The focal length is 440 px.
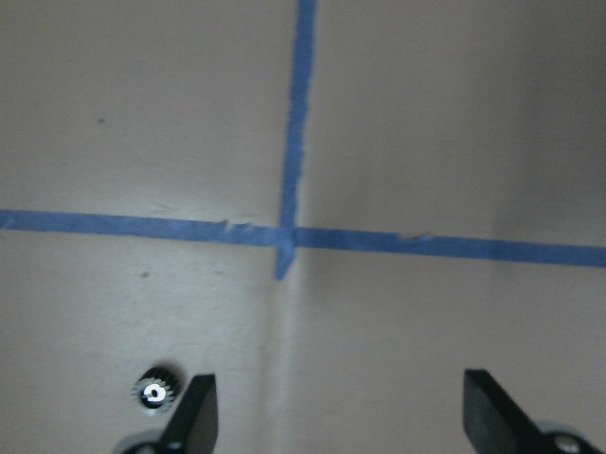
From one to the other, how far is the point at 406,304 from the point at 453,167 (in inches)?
2.77

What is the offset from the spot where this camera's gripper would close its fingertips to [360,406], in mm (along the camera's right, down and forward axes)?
(17, 36, 70)

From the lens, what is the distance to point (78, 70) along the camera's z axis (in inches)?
8.21

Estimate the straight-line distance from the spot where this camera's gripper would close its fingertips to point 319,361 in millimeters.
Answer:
68

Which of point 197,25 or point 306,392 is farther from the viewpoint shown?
point 306,392

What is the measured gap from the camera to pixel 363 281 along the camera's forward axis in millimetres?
219

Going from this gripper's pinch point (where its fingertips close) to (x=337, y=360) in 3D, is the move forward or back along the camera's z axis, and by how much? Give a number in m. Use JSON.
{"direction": "forward", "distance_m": 0.066}

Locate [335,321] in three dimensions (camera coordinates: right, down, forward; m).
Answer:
(0.016, 0.048, 0.223)

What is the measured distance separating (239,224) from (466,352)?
5.18 inches

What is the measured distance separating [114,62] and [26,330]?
0.475 ft

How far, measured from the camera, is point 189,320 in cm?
22.6

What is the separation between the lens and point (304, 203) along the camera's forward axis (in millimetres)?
214

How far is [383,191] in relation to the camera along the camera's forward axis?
212mm

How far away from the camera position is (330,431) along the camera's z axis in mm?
233

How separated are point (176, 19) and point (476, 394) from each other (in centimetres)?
19.8

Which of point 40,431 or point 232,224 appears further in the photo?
point 40,431

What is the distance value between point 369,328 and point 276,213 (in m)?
0.07

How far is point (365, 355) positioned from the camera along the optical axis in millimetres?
225

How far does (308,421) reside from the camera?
23.2 centimetres

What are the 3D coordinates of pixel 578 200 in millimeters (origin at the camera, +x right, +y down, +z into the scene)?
(131, -12, 210)

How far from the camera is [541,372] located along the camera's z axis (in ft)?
0.73

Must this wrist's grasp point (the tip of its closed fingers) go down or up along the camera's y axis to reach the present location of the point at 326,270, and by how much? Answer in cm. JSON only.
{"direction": "up", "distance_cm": 3.6}

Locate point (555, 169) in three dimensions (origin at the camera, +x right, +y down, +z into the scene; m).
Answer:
(0.118, -0.027, 0.208)

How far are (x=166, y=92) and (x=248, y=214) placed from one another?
0.07 m

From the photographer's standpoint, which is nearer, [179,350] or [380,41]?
[380,41]
